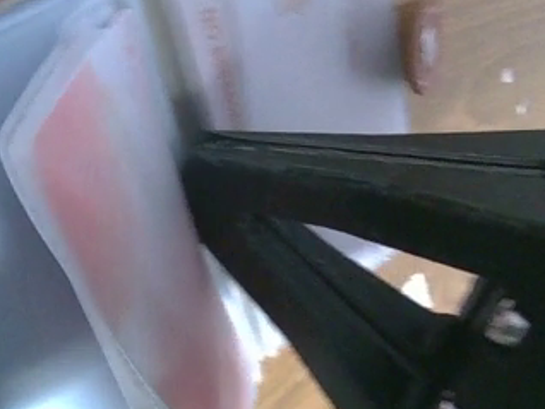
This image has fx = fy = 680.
### What's the z-distance of pixel [220, 233] from the camera? No need to be exact.
About 13 cm from the camera.

### Pixel [88, 16] — depth? No need to be exact.
It's about 11 cm away.

### Which one is farther, camera-wise: pixel [168, 293] or pixel [237, 288]?
It would be pixel [237, 288].

### Give me the range from the camera to pixel [348, 382]. No need to be exact.
12 cm from the camera.

### Quick one: depth of pixel [240, 216]? No need to be exact.
I'd say 12 cm.

